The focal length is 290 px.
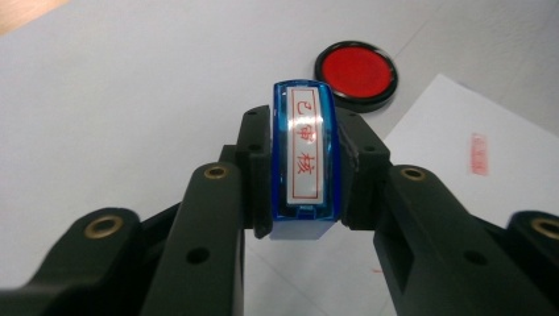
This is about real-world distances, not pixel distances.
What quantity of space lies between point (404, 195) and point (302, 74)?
0.194 m

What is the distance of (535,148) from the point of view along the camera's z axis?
0.215 meters

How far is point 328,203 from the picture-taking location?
0.099 meters

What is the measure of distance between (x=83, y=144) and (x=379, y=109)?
229 mm

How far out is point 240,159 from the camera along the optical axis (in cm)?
8.7

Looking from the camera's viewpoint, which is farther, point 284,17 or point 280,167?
point 284,17

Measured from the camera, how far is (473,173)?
0.204m

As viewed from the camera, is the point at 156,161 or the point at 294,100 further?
the point at 156,161

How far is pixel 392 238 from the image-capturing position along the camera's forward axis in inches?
3.16

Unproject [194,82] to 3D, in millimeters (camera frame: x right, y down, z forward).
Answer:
(-72, -64, 241)

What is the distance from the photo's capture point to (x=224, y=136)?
0.711ft

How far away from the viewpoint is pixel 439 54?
0.853 ft

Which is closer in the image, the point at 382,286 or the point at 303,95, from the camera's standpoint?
the point at 303,95

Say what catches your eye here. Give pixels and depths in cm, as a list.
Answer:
- stamp (303, 154): 9.9 cm
- red imprint (479, 154): 21.1 cm

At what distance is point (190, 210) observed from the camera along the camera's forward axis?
65 millimetres

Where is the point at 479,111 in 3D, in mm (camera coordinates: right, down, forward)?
(162, -38, 230)

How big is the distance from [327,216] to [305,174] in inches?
0.65

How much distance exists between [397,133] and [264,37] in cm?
14.9
